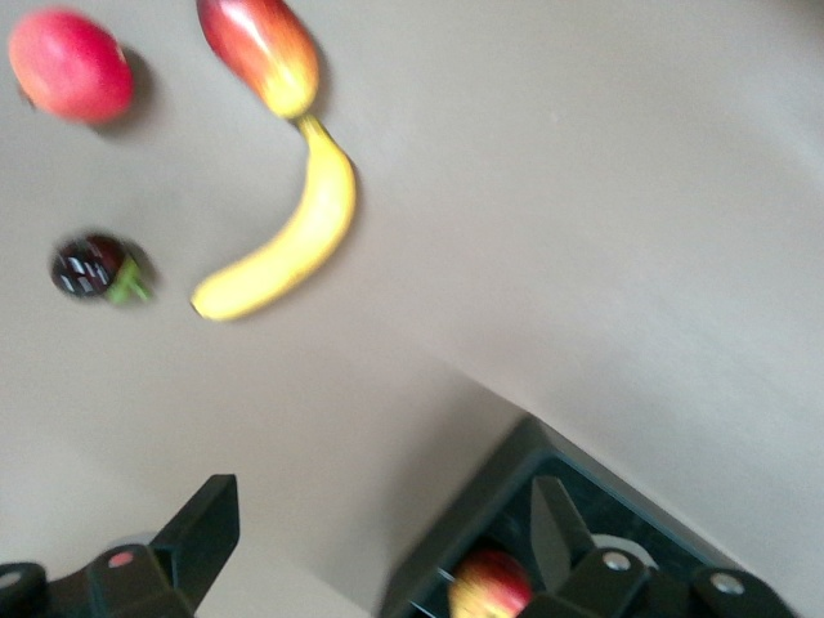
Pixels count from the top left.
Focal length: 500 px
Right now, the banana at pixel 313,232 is 275 mm from the gripper tips.
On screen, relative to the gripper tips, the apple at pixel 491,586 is lower.
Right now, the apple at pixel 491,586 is 300 mm from the gripper tips.
